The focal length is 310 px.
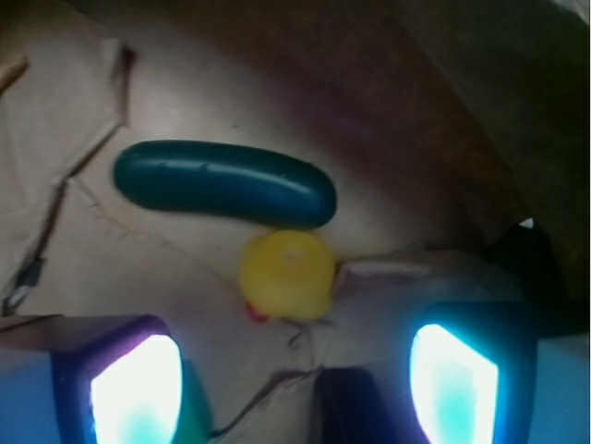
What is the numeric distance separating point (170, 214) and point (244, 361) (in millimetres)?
65

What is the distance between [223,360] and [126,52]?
12.2 centimetres

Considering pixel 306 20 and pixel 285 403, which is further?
pixel 285 403

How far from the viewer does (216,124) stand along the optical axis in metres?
0.111

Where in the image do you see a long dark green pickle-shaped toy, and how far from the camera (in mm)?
[224, 182], 92 mm

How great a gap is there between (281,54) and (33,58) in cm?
9.2

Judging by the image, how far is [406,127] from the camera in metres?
0.105

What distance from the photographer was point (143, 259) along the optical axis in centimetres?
11.6

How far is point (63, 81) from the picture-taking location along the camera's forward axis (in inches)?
4.12

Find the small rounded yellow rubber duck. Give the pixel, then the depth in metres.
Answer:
(288, 276), 0.095 metres

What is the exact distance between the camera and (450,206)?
11.4 centimetres

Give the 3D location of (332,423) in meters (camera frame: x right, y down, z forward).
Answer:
(0.017, 0.065, 0.097)

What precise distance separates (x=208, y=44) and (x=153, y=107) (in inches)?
1.16

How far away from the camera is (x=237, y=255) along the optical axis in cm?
11.8

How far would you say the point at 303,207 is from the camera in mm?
94

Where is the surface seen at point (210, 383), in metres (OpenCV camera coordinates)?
(-0.029, 0.064, 0.123)

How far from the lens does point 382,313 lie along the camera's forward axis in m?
0.119
